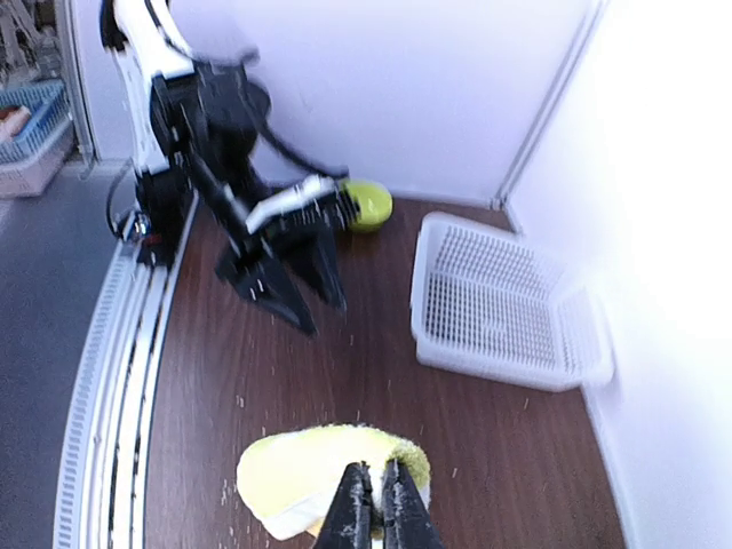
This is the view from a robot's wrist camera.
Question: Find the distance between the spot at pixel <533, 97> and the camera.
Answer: 76.8 cm.

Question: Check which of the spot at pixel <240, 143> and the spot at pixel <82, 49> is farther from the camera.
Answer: The spot at pixel <82, 49>.

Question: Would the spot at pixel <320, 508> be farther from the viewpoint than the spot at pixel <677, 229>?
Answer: No.

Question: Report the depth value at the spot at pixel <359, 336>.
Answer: 59.7 cm.

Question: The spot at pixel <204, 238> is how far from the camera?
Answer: 65.3 cm.

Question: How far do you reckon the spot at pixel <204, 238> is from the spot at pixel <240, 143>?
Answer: 42.9 cm.

